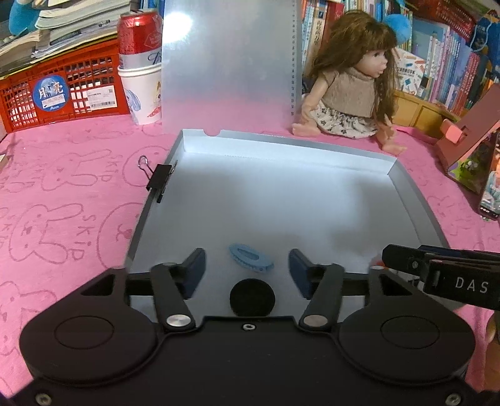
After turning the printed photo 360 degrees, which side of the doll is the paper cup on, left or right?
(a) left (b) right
a
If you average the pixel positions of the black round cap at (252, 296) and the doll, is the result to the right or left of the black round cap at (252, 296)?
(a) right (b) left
a
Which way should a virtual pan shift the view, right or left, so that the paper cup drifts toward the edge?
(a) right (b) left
a
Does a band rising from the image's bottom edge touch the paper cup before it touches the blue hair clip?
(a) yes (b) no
b
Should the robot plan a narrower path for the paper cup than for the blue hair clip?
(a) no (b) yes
a
